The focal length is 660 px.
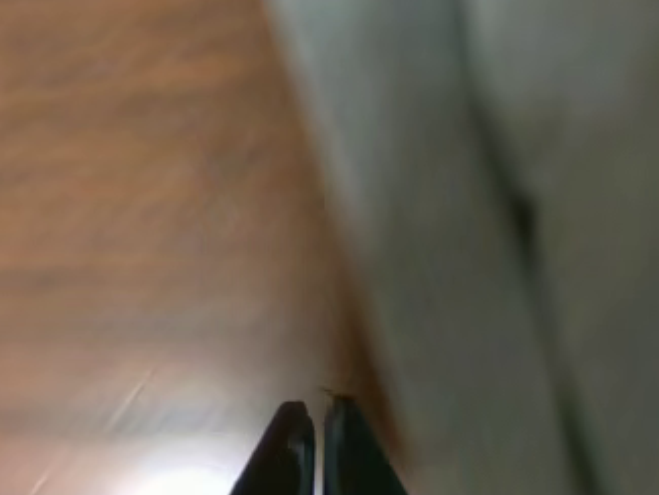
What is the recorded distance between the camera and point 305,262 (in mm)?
119

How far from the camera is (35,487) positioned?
12.7 centimetres

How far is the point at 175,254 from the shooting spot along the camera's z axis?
4.82 inches

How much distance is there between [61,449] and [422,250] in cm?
7.8

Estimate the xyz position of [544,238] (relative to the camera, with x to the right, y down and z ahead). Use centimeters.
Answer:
(3.6, -0.2, 11.2)

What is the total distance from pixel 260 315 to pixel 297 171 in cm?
2.7

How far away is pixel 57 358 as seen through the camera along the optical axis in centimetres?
12.6

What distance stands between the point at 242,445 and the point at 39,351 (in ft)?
0.14

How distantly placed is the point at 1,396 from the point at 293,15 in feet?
0.30

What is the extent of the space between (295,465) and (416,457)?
4.6cm

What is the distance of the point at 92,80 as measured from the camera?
12.4cm

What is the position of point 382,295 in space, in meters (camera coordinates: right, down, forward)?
(0.009, 0.008, 0.117)

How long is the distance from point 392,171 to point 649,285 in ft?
0.15

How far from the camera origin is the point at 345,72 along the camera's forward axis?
0.383 ft

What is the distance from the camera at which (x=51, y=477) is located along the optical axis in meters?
0.13

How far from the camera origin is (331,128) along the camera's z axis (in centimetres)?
11.7

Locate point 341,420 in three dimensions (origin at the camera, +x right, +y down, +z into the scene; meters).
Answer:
(0.002, 0.023, 0.088)

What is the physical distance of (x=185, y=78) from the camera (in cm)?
12.1
